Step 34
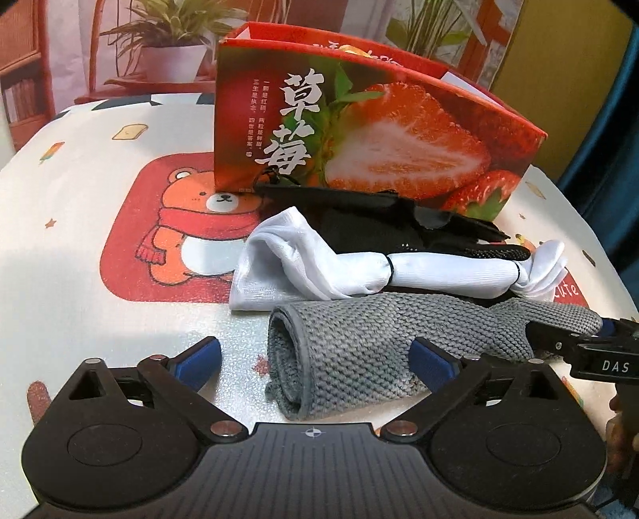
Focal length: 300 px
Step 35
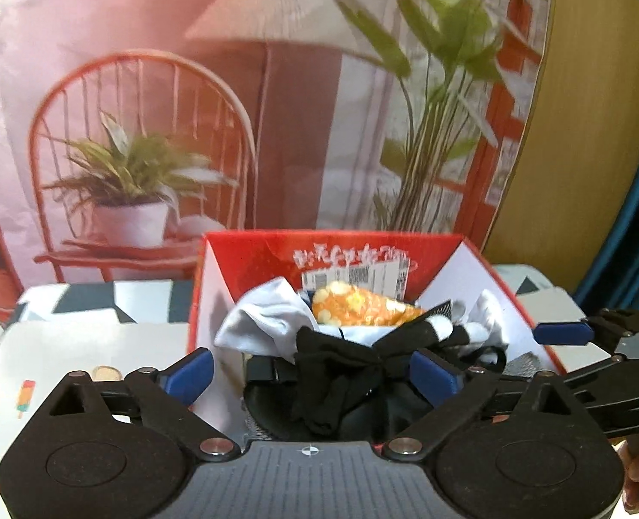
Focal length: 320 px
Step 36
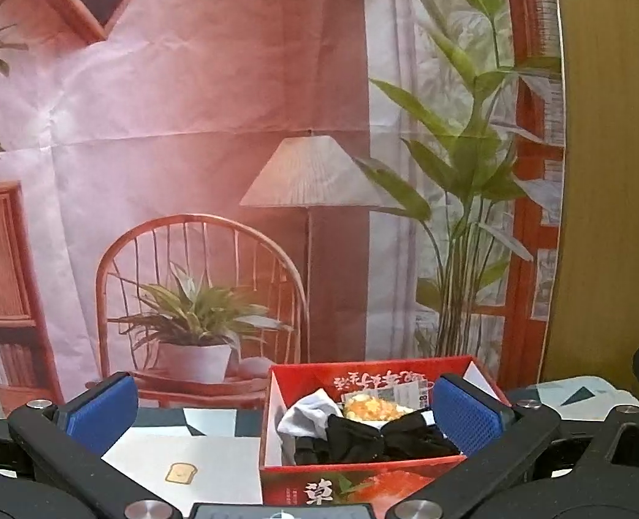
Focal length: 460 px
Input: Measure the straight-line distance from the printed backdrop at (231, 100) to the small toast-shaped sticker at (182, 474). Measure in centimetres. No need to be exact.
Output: 60
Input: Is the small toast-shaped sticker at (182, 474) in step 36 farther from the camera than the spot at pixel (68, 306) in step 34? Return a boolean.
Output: True
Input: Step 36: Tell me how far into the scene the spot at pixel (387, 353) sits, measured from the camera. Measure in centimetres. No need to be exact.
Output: 89
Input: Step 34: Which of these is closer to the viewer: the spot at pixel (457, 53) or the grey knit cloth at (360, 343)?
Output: grey knit cloth at (360, 343)
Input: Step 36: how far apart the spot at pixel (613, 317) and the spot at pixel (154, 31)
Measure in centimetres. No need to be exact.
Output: 103
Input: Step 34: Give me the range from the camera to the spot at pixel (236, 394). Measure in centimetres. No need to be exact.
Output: 14
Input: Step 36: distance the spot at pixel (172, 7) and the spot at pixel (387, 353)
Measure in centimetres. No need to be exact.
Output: 76
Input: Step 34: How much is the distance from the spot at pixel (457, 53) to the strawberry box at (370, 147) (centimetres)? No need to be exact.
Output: 55
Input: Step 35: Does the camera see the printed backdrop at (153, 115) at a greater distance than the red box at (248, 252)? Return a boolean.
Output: True
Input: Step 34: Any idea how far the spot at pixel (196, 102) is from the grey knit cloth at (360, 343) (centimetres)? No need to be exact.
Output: 42
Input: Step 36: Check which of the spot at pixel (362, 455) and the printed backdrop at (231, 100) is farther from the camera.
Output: printed backdrop at (231, 100)
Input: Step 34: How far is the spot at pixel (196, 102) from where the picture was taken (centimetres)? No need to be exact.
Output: 37
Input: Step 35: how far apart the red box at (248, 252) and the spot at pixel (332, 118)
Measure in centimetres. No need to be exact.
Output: 27
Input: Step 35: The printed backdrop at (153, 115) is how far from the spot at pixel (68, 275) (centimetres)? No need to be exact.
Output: 38
